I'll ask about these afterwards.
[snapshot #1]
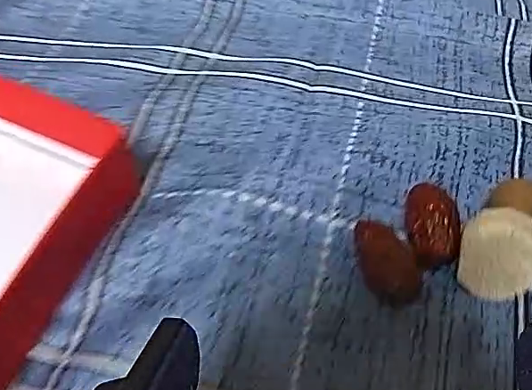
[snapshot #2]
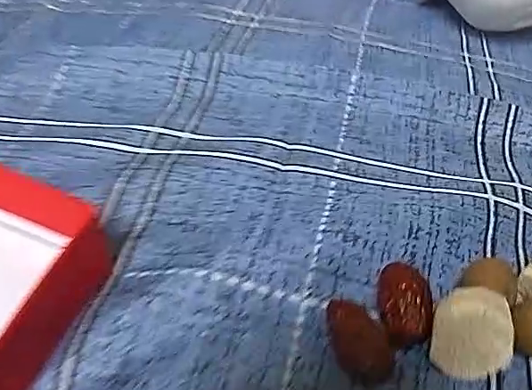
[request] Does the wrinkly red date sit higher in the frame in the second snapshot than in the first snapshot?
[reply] No
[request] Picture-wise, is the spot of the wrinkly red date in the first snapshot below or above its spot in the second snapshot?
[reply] Above
